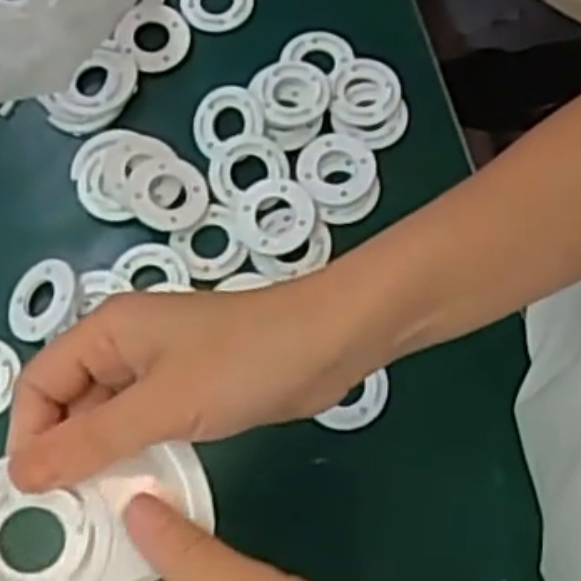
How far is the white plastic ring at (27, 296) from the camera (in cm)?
52.3
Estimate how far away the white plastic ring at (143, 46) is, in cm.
59.6
